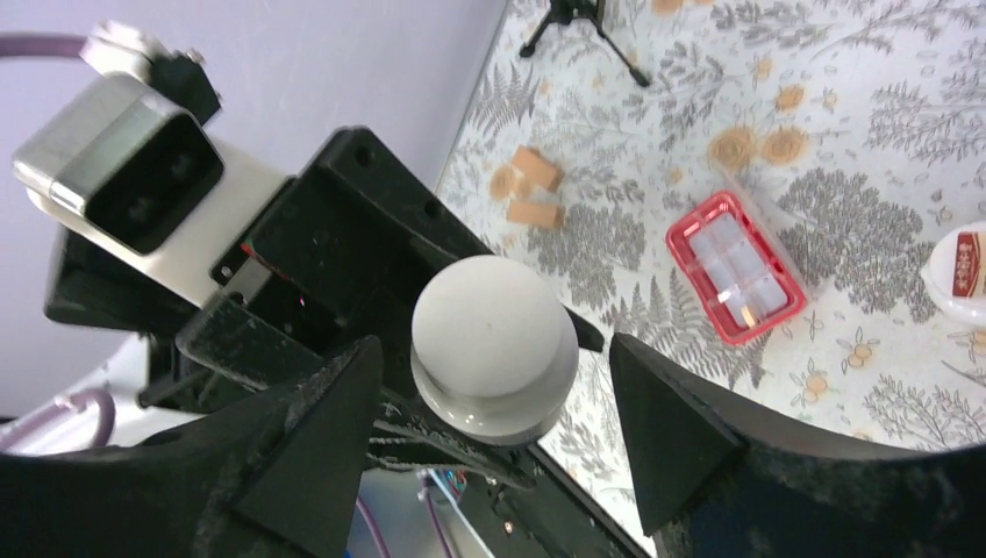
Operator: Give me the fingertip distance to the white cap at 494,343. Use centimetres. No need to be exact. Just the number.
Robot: 2
